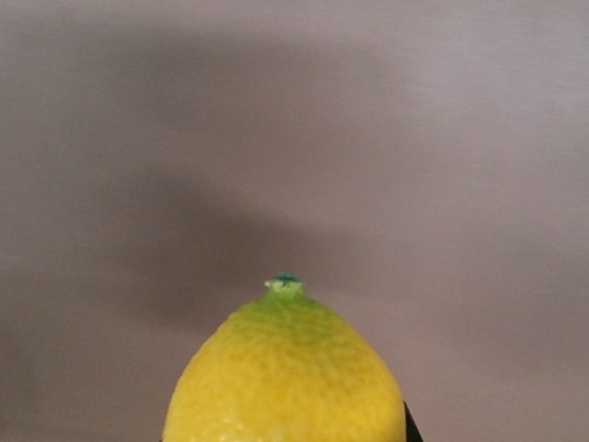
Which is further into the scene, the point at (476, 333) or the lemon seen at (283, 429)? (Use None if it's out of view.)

the point at (476, 333)

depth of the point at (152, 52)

25.2 cm

